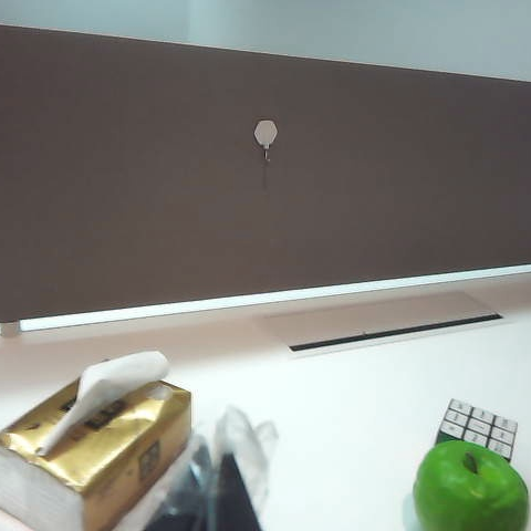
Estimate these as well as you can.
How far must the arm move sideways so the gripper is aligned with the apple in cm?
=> right: 15.3
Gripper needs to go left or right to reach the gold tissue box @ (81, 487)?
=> left
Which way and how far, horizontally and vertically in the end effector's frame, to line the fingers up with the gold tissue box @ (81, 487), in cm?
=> left: 11.2, down: 21.1
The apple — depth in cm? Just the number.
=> 35.3
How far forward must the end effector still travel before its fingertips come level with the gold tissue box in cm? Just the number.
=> 15.6
